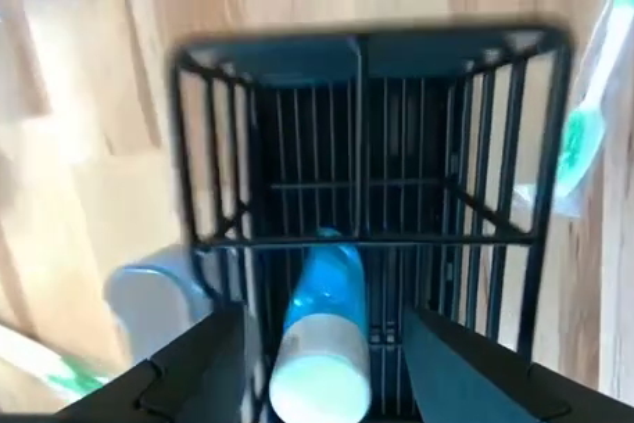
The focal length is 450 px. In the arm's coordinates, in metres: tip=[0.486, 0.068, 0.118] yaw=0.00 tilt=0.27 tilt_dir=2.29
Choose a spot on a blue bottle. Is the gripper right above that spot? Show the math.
Blue bottle: at (325, 289)
Spot straight below the gripper: (324, 332)
Gap right in the image: about -0.002 m
Gap up in the image: about 0.006 m
Image right, in the arm's axes = (cos(yaw), sin(yaw)) = (cos(0.00), sin(0.00)) = (1.000, 0.000)
Image up, in the arm's axes = (-sin(yaw), cos(yaw)) = (0.000, 1.000)
Move = gap right * image right + gap up * image up = -0.002 * (1.000, 0.000) + 0.006 * (0.000, 1.000) = (-0.002, 0.006) m
Goal = tip + move = (0.486, 0.068) + (-0.002, 0.006) = (0.484, 0.074) m
Distance to move = sqrt((-0.002)^2 + 0.006^2) = 0.006 m
Lined up (within 0.02 m)? 0.006 < 0.02, so yes
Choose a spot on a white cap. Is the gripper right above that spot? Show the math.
White cap: at (319, 377)
Spot straight below the gripper: (324, 332)
Gap right in the image: about 0.000 m
Gap up in the image: about -0.007 m
Image right, in the arm's axes = (cos(yaw), sin(yaw)) = (cos(0.00), sin(0.00)) = (1.000, 0.000)
Image up, in the arm's axes = (-sin(yaw), cos(yaw)) = (0.000, 1.000)
Move = gap right * image right + gap up * image up = 0.000 * (1.000, 0.000) + (-0.007) * (0.000, 1.000) = (0.000, -0.007) m
Goal = tip + move = (0.486, 0.068) + (0.000, -0.007) = (0.486, 0.061) m
Distance to move = sqrt(0.000^2 + (-0.007)^2) = 0.007 m
Lined up (within 0.02 m)? 0.007 < 0.02, so yes
